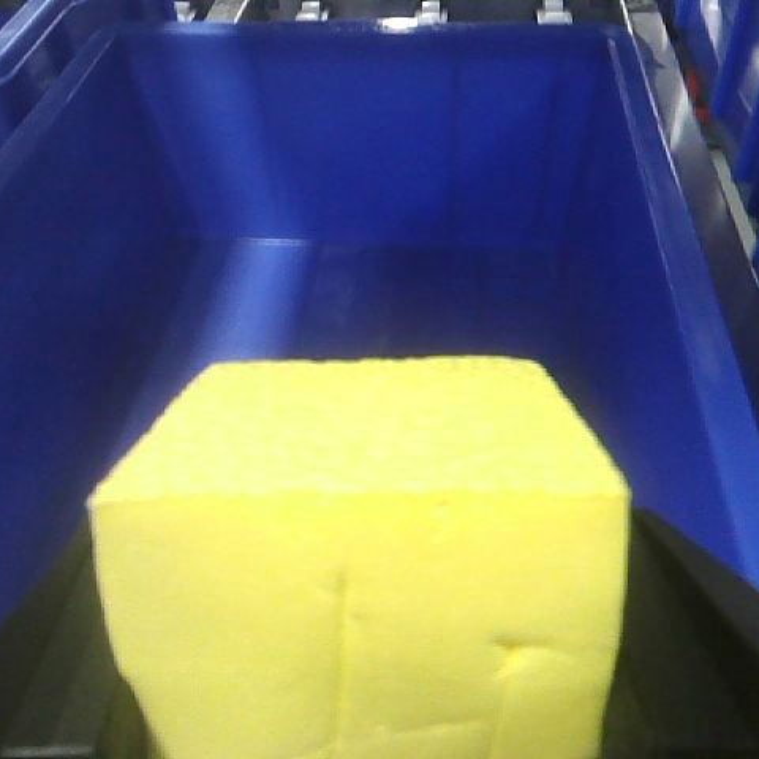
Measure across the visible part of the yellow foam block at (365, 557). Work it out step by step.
Real span ≈ 5.4 cm
Opposite edges: (94, 557), (626, 557)
Apparent span = 626 - 94 = 532 px
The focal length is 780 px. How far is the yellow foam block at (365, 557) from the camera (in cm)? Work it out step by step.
Depth = focal length * real span / apparent span = 780 * 5.4 / 532 = 7.9 cm
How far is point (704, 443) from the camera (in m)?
0.284
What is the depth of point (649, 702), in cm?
7.7
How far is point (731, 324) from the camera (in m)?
0.537
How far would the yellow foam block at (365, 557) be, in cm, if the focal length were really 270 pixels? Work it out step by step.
Depth = focal length * real span / apparent span = 270 * 5.4 / 532 = 2.7 cm
